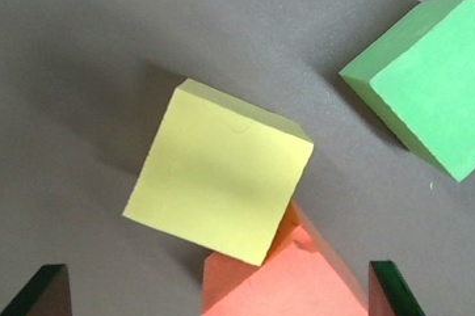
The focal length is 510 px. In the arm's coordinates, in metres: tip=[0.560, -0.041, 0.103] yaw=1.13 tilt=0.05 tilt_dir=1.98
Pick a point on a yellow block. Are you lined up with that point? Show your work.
Yellow block: pixel (226, 161)
Going straight down, the gripper lands at: (223, 216)
Gap right in the picture ~ 0.002 m
Gap up in the picture ~ 0.023 m
Picture right, in the arm's axes = (cos(yaw), sin(yaw)) = (cos(1.13), sin(1.13)) = (0.427, 0.904)
Picture up, in the arm's axes = (-sin(yaw), cos(yaw)) = (-0.904, 0.427)
Move = gap right * picture right + gap up * picture up = 0.002 * (0.427, 0.904) + 0.023 * (-0.904, 0.427) = (-0.020, 0.012) m
Goal = tip + move = (0.560, -0.041) + (-0.020, 0.012) = (0.540, -0.029) m
Length of the move = sqrt((-0.020)**2 + 0.012**2) = 0.023 m
Lined up (within 0.02 m)? 0.023 >= 0.02, so no
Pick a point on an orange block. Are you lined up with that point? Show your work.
Orange block: pixel (290, 315)
Going straight down, the gripper lands at: (223, 216)
Gap right in the picture ~ 0.028 m
Gap up in the picture ~ -0.043 m
Picture right, in the arm's axes = (cos(yaw), sin(yaw)) = (cos(1.13), sin(1.13)) = (0.427, 0.904)
Picture up, in the arm's axes = (-sin(yaw), cos(yaw)) = (-0.904, 0.427)
Move = gap right * picture right + gap up * picture up = 0.028 * (0.427, 0.904) + (-0.043) * (-0.904, 0.427) = (0.051, 0.007) m
Goal = tip + move = (0.560, -0.041) + (0.051, 0.007) = (0.611, -0.034) m
Length of the move = sqrt(0.051**2 + 0.007**2) = 0.051 m
Lined up (within 0.02 m)? 0.051 >= 0.02, so no
